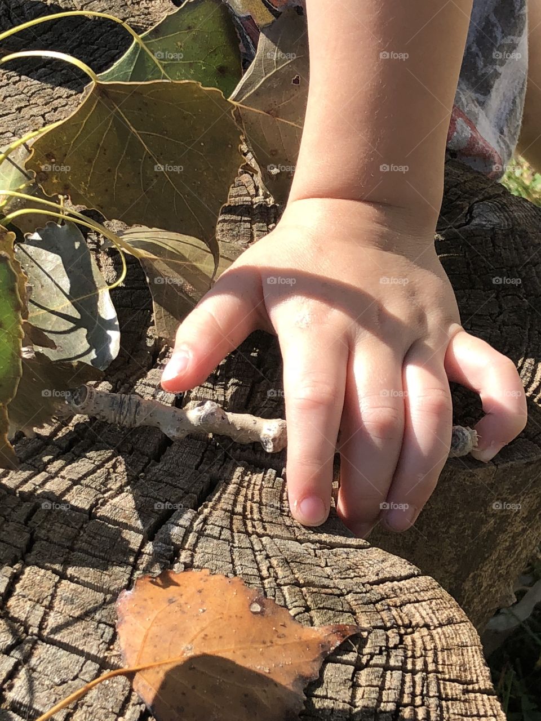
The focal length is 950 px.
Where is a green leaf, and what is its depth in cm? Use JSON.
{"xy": [146, 156], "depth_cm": 31.2}
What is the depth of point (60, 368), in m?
0.30
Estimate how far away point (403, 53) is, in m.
0.34
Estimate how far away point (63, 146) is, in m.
0.30
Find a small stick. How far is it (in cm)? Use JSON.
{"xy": [204, 420], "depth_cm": 29.6}
